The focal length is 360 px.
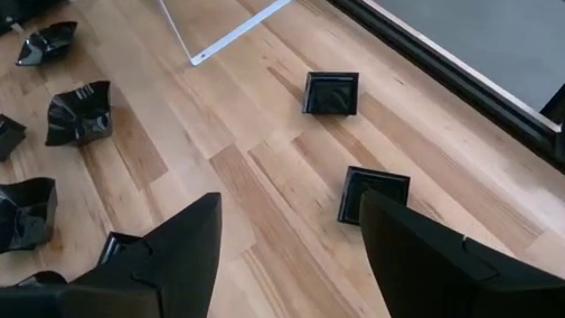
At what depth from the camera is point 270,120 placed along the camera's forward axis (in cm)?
44.8

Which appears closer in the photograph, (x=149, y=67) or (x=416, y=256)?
(x=416, y=256)

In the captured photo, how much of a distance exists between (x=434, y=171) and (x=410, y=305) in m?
0.335

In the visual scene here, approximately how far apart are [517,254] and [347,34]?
1.061ft

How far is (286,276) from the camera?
361 millimetres

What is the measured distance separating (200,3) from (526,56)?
4.650ft

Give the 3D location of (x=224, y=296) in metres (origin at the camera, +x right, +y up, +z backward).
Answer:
(-0.058, -0.135, -0.361)

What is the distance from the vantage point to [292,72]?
478mm

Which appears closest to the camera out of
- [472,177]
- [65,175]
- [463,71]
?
[472,177]

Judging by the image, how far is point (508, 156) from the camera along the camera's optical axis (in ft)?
1.267

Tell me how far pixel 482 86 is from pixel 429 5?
1461 mm

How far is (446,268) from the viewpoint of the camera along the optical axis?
6.7 cm

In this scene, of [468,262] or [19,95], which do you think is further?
[19,95]

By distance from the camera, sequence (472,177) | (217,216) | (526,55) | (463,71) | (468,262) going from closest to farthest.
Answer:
(468,262)
(217,216)
(472,177)
(463,71)
(526,55)

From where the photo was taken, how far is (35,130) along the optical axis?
49.5cm

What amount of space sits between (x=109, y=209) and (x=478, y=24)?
167.5cm

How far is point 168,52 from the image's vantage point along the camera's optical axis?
0.528 m

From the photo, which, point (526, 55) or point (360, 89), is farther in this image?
point (526, 55)

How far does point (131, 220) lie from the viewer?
411mm

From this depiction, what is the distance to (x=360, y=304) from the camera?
13.45 inches

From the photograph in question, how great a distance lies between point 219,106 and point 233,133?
4.8cm

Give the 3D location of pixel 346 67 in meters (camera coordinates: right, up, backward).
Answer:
(0.082, 0.118, -0.468)

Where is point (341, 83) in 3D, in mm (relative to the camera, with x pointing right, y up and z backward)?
(71, 92, -442)
